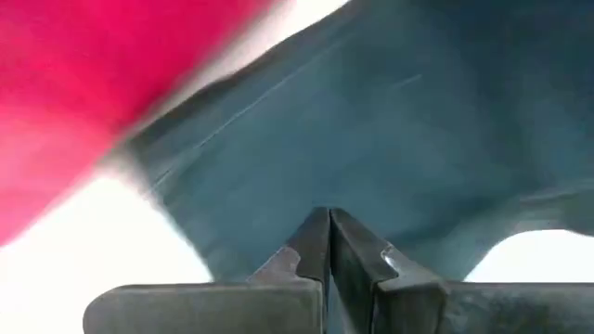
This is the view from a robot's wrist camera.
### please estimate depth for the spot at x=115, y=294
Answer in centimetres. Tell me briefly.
Somewhere near 3.5 cm.

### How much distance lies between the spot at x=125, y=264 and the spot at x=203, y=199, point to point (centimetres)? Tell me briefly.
Roughly 7.6 cm in a straight line.

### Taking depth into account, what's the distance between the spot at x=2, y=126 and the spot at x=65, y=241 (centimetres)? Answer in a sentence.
My estimate is 11.8 cm.

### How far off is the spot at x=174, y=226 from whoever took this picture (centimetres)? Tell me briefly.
23.0 cm, roughly.

